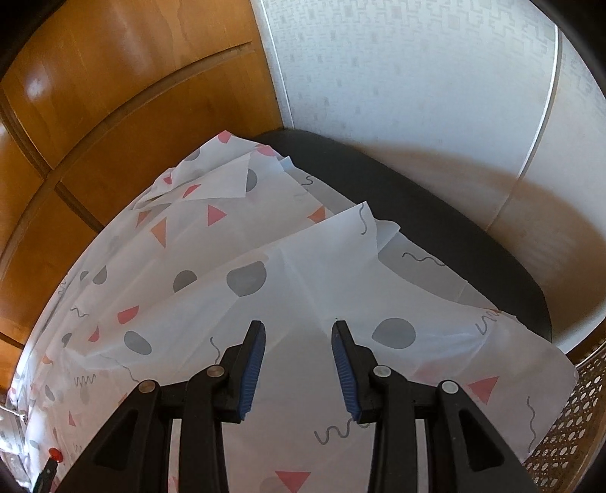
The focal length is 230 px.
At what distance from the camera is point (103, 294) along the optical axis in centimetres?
22.0

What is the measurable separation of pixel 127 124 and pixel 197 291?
284 mm

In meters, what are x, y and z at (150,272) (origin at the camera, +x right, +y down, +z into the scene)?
(-0.177, 0.009, 0.240)

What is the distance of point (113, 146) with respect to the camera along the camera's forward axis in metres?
0.228

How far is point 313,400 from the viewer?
159mm

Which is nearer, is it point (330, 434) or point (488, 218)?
point (330, 434)

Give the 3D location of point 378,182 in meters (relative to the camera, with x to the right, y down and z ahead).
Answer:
(0.101, -0.102, 0.266)

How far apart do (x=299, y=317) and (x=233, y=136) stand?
8.57 inches

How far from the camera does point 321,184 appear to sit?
10.72 inches

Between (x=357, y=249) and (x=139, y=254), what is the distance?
0.811 feet

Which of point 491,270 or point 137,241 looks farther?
point 137,241

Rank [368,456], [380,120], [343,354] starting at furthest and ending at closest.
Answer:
[380,120] → [368,456] → [343,354]

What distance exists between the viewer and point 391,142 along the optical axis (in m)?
0.262

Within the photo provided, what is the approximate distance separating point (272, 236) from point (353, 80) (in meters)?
0.237

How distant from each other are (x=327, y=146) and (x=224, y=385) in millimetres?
339

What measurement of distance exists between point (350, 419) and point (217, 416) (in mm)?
130

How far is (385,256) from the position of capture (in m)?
0.212

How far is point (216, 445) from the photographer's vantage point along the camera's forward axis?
45 millimetres

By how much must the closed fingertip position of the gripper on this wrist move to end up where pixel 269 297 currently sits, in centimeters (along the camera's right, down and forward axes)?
(-2.2, -1.2, 3.9)

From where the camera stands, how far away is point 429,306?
0.532ft

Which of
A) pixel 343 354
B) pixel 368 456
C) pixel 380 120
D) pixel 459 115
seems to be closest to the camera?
pixel 343 354

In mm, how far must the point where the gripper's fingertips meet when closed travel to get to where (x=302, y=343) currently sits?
58

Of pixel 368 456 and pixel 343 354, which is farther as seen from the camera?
pixel 368 456

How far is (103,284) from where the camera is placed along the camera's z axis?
219 millimetres

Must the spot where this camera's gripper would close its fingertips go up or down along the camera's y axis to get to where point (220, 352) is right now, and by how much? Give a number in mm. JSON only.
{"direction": "down", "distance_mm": 39}

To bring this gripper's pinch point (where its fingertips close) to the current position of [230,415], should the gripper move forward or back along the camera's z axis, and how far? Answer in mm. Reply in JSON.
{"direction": "back", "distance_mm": 68}

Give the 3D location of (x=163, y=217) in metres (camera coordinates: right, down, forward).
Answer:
(-0.165, -0.057, 0.247)
